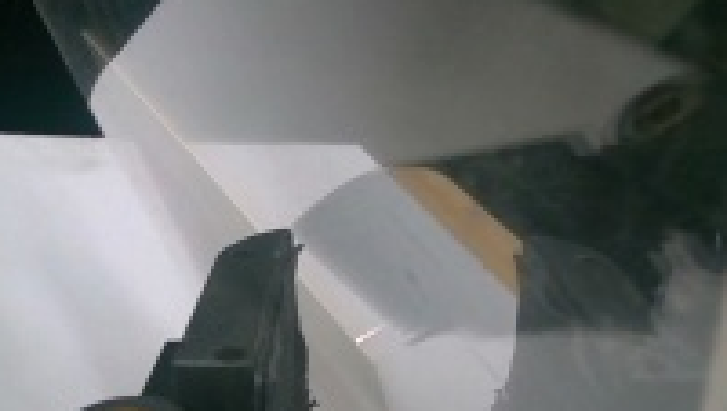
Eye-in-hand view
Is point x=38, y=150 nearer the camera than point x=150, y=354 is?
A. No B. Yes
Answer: A.
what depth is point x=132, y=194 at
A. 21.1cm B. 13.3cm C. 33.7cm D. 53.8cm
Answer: D.
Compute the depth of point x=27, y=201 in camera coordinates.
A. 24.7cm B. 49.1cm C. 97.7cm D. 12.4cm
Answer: B.
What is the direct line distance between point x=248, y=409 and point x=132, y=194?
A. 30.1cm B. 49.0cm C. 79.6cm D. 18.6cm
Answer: B.
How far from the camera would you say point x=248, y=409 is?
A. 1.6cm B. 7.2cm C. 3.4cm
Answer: B.
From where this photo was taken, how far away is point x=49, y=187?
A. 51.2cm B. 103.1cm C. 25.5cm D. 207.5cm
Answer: A.
